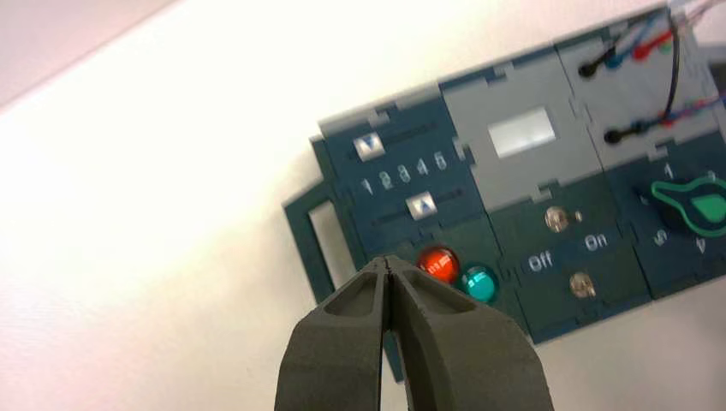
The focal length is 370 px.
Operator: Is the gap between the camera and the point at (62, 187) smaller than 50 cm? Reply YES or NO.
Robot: YES.
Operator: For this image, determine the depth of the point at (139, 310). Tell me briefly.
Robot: 36.5 cm.
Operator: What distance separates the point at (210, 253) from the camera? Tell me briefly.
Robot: 36.8 cm from the camera.
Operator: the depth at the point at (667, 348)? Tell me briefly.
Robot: Estimated at 36.7 cm.
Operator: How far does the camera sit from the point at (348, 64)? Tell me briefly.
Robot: Estimated at 37.9 cm.
